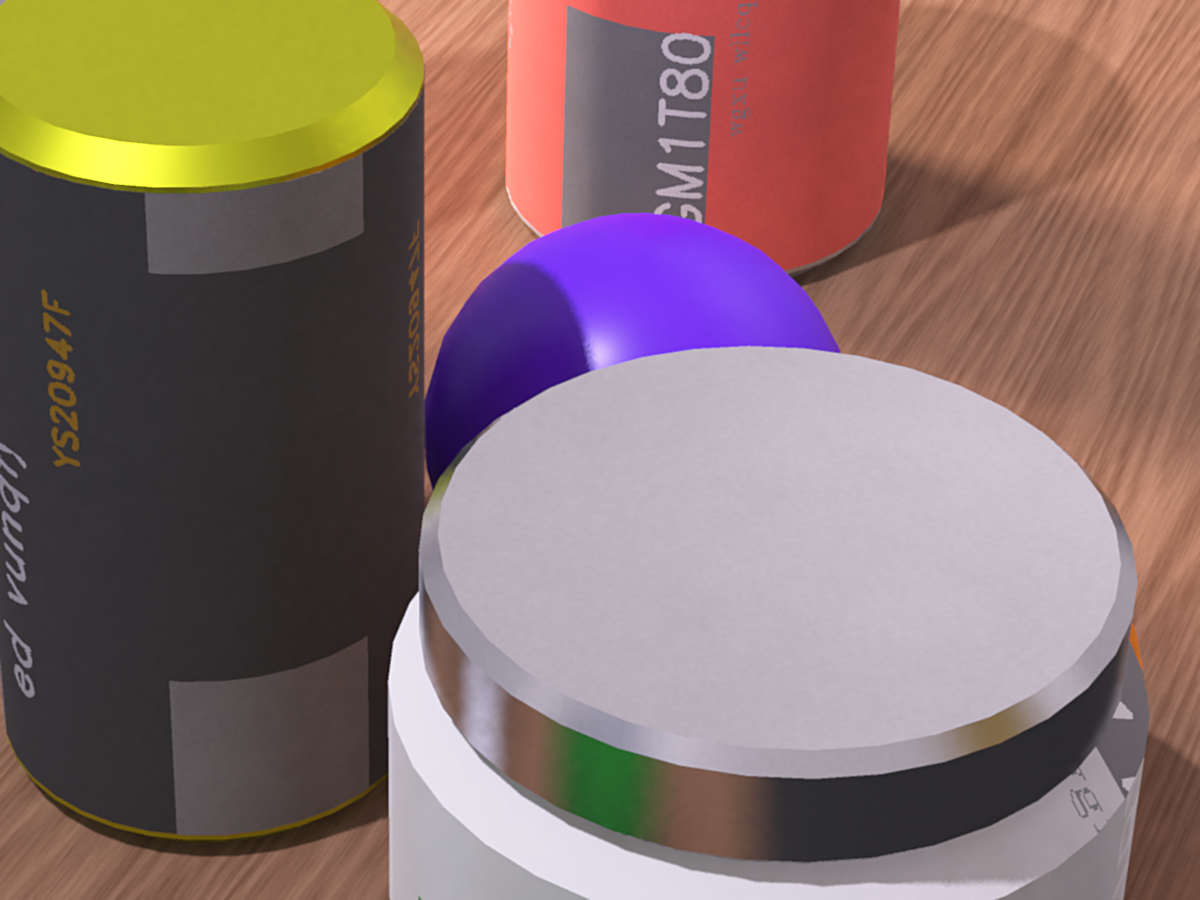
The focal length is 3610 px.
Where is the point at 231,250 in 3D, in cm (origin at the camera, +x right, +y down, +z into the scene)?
(-5.0, -2.7, 48.6)

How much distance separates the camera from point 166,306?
49.0 cm

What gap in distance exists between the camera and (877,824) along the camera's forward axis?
1.191 feet

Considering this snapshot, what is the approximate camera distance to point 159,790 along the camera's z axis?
53.9 cm

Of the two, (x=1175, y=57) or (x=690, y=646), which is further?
(x=1175, y=57)

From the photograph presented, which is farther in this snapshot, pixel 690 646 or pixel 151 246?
pixel 151 246

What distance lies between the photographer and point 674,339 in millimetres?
551

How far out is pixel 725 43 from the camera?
0.649 m

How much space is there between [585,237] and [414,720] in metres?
0.189

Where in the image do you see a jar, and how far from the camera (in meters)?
(766,647), 0.372 meters

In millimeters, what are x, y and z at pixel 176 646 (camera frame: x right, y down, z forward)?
(-61, 28, 523)

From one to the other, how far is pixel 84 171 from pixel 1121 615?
168 millimetres

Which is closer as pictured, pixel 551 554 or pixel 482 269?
pixel 551 554

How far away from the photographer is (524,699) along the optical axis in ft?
1.204

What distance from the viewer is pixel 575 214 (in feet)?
2.227

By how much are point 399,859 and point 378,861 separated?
0.485 feet

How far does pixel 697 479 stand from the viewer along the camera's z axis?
0.397m

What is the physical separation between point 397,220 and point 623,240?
6.9cm
